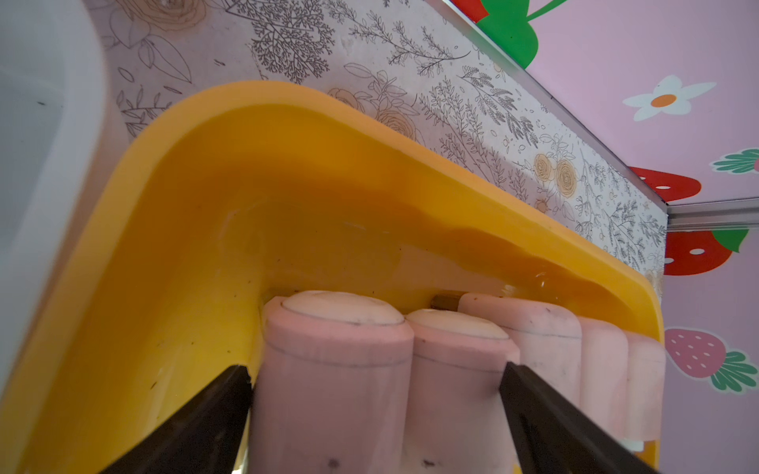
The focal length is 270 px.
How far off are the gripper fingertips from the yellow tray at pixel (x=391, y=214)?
Around 10.1 cm.

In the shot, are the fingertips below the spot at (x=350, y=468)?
No.

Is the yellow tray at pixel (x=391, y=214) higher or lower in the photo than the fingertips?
Higher.

